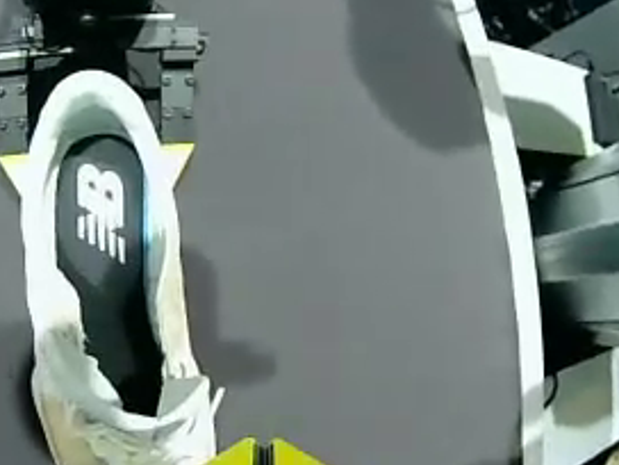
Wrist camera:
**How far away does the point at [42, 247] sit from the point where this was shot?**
roughly 23.0 centimeters

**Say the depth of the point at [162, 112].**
roughly 27.7 centimeters

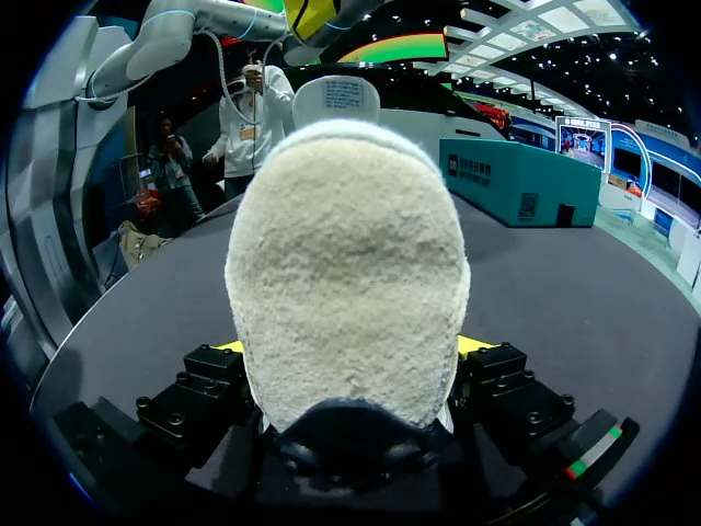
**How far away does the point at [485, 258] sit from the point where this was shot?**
roughly 23.9 centimeters

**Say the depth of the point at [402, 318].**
roughly 5.3 centimeters

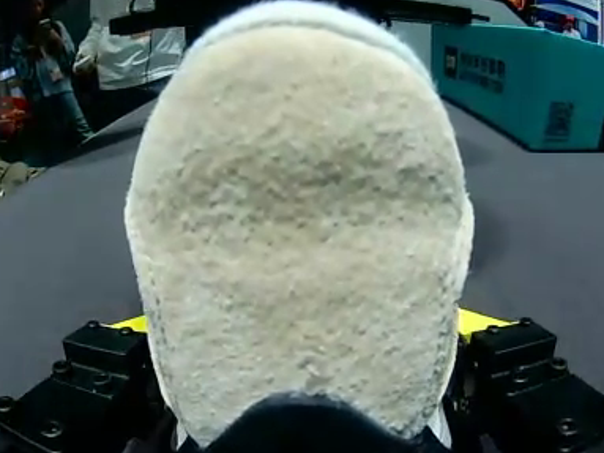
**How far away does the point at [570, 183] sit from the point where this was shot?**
roughly 24.1 centimeters

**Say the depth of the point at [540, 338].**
roughly 6.5 centimeters

